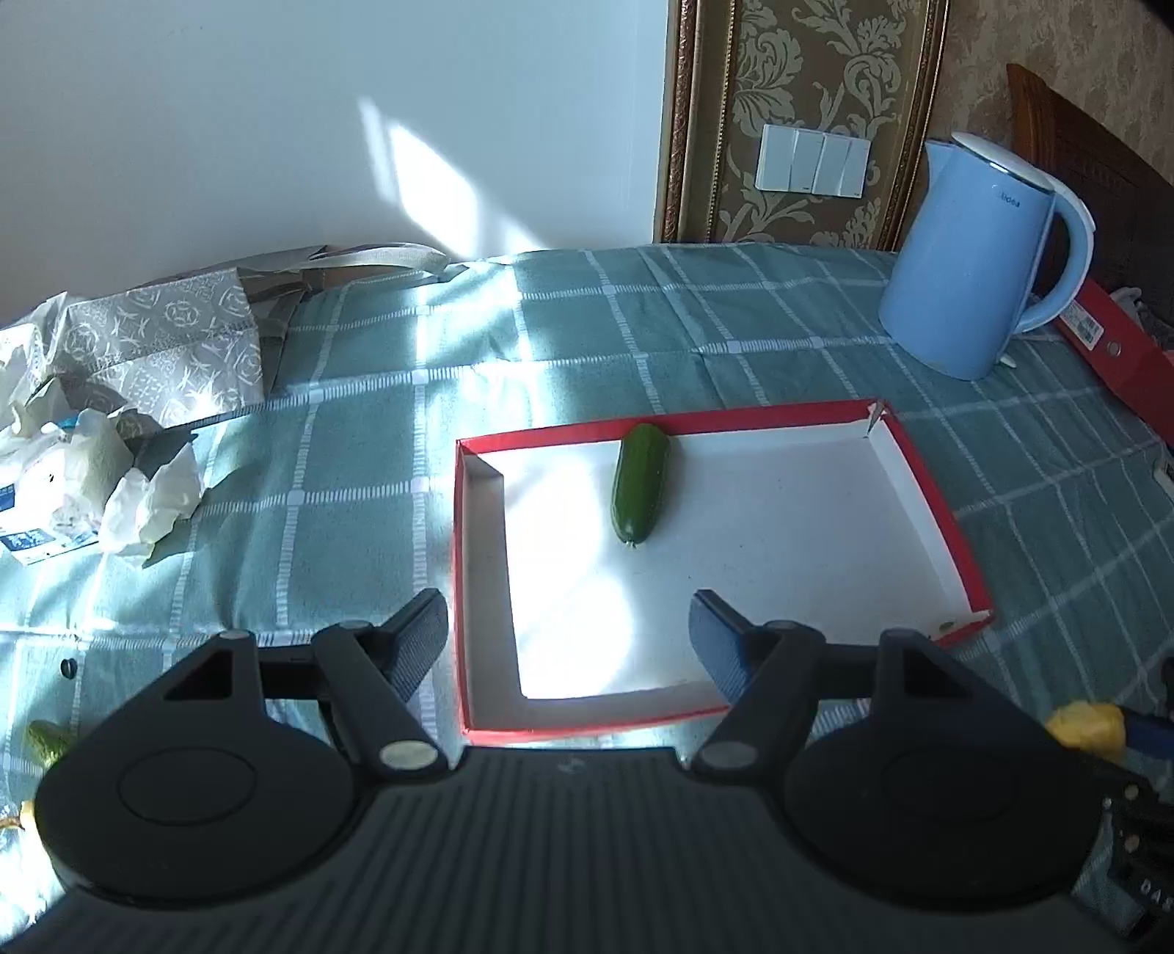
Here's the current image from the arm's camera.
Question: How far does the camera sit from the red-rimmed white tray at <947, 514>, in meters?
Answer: Close to 0.301 m.

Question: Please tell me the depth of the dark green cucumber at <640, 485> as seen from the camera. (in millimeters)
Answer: Depth: 323 mm.

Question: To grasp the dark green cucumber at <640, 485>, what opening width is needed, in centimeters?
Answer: The dark green cucumber at <640, 485>: about 3.1 cm.

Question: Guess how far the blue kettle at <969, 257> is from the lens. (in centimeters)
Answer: About 38.2 cm.

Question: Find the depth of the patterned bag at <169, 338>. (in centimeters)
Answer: 35.8 cm or so.

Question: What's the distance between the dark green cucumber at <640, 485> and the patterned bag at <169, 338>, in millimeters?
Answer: roughly 393 mm

